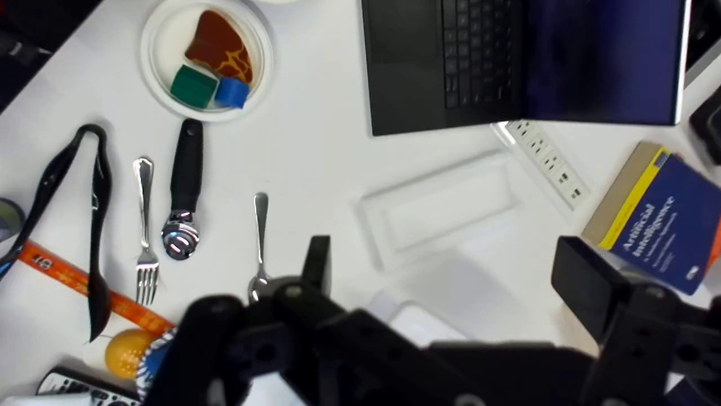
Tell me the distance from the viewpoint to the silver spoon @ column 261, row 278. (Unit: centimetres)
60.1

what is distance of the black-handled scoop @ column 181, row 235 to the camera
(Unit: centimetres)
53.1

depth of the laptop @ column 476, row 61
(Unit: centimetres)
59.2

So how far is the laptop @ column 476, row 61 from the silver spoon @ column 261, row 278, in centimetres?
44.1

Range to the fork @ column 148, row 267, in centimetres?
55.2

